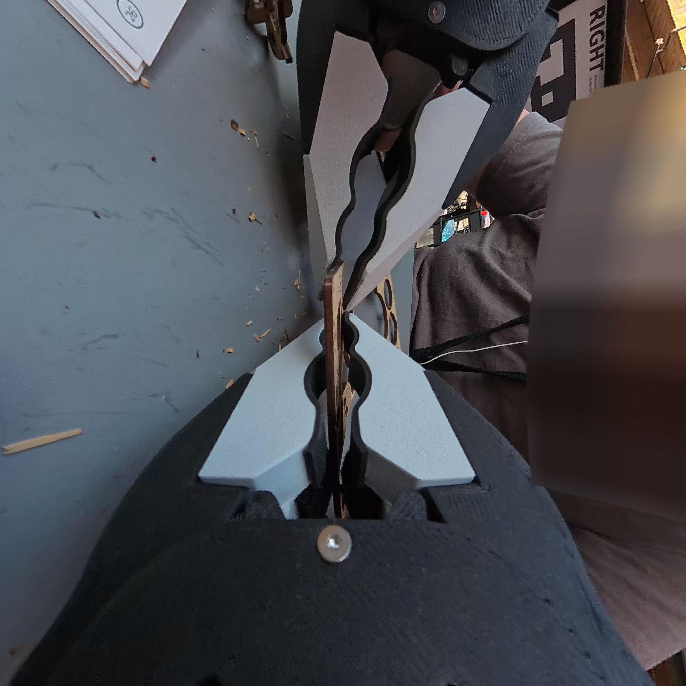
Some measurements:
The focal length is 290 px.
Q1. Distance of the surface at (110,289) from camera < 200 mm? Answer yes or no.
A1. yes

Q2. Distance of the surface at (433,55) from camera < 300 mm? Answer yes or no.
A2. yes

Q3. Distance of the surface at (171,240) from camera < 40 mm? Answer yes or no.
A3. no

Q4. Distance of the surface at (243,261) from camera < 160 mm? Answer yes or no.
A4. yes

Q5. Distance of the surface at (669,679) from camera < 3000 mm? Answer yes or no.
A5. no

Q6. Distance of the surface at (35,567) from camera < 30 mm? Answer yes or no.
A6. no

